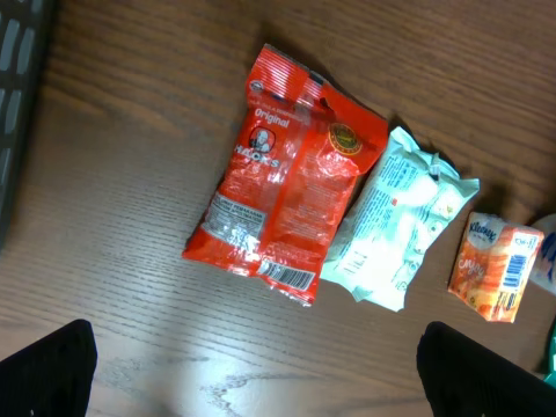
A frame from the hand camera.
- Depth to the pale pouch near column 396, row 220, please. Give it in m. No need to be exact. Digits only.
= 0.29
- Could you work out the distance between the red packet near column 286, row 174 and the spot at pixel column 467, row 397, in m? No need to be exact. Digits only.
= 0.20
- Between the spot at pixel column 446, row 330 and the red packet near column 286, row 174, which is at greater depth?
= red packet near column 286, row 174
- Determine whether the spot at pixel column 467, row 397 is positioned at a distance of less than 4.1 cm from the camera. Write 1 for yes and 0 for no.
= 0
